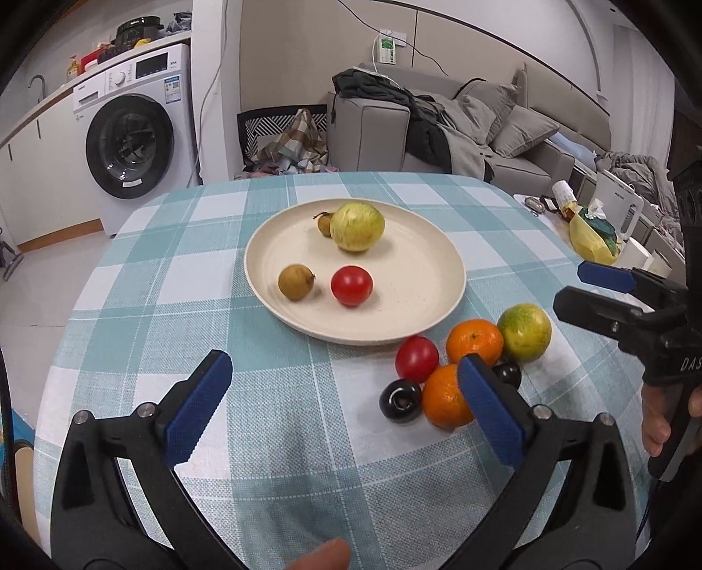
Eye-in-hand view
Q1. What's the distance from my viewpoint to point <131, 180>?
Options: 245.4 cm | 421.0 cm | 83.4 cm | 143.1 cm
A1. 83.4 cm

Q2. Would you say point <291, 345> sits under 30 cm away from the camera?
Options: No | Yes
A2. Yes

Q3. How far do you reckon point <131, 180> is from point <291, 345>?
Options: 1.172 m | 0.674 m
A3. 1.172 m

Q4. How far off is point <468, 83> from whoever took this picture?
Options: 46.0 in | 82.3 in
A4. 46.0 in

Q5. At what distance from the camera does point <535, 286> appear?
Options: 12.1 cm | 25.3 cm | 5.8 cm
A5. 25.3 cm

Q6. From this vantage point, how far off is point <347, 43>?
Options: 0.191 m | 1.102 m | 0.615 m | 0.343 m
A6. 1.102 m

